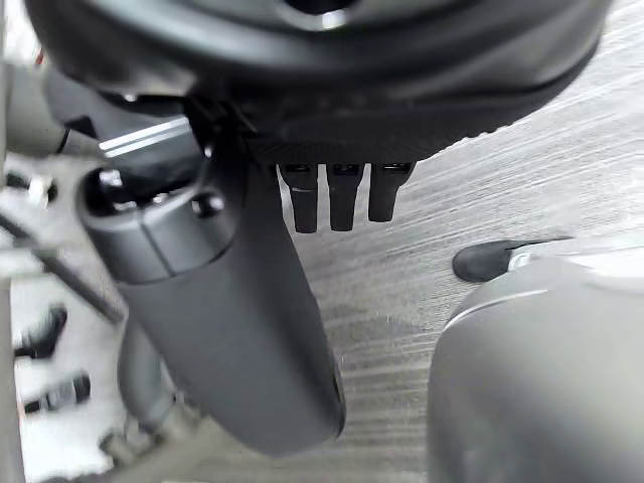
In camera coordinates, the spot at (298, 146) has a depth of 6.7 cm.
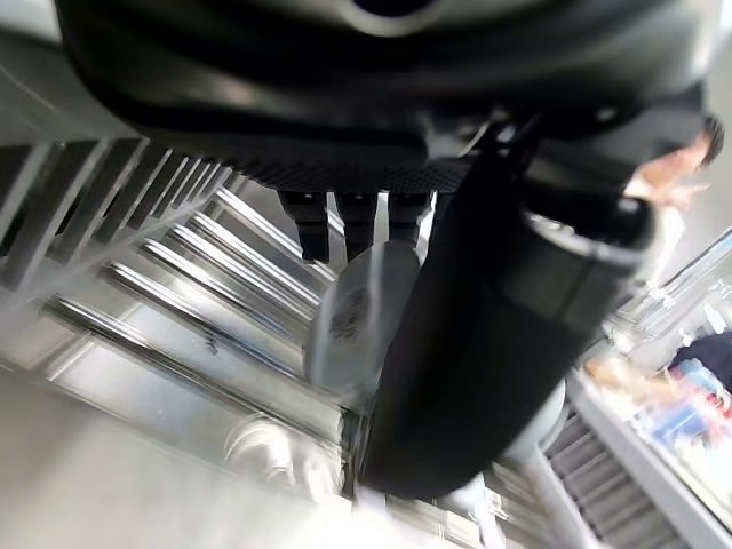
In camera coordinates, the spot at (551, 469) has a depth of 28.0 cm.
